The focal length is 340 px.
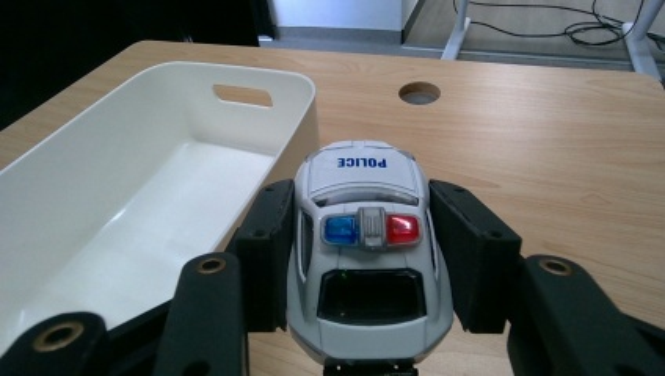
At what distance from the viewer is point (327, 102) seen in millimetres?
427

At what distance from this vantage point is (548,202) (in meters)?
0.287

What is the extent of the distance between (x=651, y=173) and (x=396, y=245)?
0.341 metres

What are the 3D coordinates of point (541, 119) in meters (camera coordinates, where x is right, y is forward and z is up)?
(0.221, 0.357, 0.071)

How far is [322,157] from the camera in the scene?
0.099 metres

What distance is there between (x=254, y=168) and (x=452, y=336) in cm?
24.0

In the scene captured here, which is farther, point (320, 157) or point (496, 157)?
point (496, 157)

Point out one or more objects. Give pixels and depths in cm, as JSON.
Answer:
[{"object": "white toy police car", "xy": [363, 235], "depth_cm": 7.7}, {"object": "bin", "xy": [118, 195], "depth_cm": 33.6}]

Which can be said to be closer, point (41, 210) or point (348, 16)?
point (41, 210)

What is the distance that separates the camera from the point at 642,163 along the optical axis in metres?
0.303

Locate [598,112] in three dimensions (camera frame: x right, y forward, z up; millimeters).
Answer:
(279, 354, 79)

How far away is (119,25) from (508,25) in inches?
69.89

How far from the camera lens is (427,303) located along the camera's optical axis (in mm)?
76

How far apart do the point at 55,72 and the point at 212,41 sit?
24.69 inches

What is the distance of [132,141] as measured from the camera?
0.342 m

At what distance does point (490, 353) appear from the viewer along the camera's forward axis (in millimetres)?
217

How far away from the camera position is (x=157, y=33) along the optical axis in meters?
1.342
